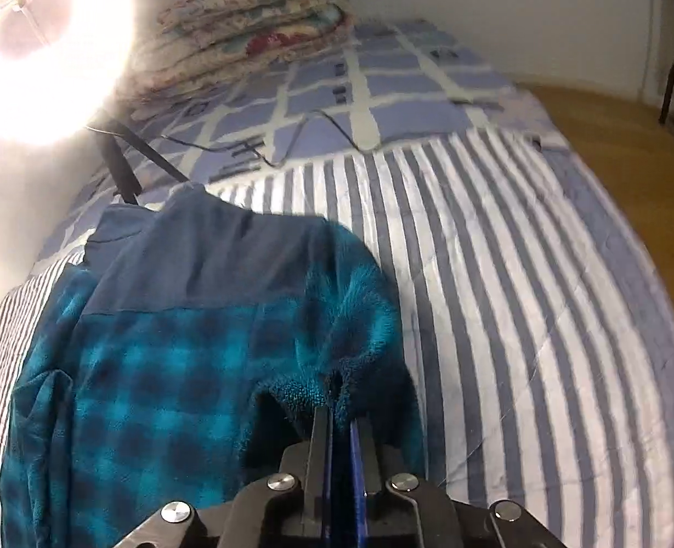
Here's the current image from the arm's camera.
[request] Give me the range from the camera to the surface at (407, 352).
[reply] about 20.5 cm
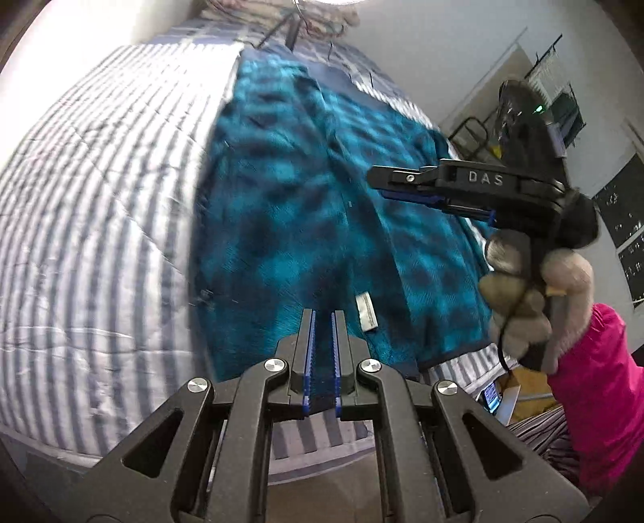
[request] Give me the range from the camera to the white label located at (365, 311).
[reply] about 19.2 cm
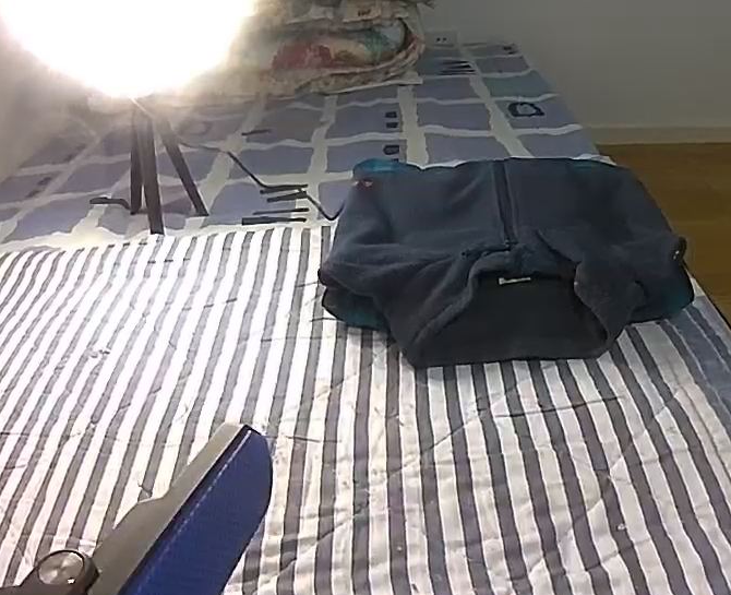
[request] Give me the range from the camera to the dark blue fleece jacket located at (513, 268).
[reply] about 51.1 cm
